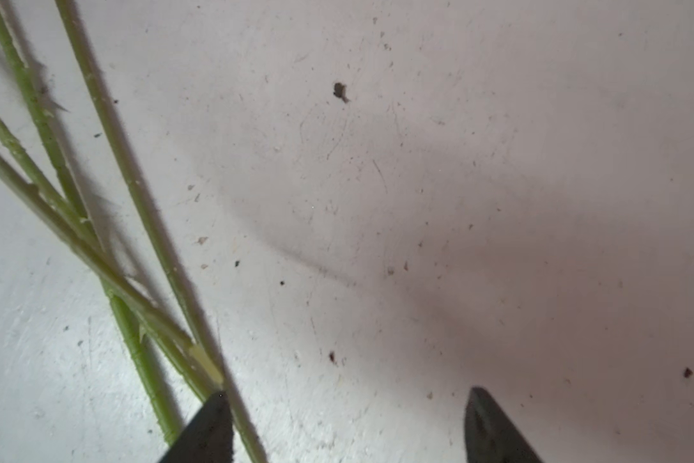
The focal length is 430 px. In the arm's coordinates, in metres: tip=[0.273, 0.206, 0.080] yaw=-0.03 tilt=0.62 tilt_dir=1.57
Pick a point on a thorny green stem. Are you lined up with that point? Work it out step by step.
Thorny green stem: at (127, 324)
Going straight down, the gripper lands at: (359, 339)
Gap right in the picture ≈ -0.088 m
Gap up in the picture ≈ 0.005 m
Picture right, in the arm's axes = (cos(yaw), sin(yaw)) = (cos(-0.03), sin(-0.03)) = (1.000, -0.030)
Picture up, in the arm's axes = (-sin(yaw), cos(yaw)) = (0.030, 1.000)
Move = gap right * picture right + gap up * picture up = -0.088 * (1.000, -0.030) + 0.005 * (0.030, 1.000) = (-0.088, 0.008) m
Target = tip + move = (0.273, 0.206) + (-0.088, 0.008) = (0.185, 0.214) m
Distance to move = sqrt((-0.088)^2 + 0.008^2) = 0.088 m
Lined up (within 0.02 m)? 0.088 >= 0.02, so no
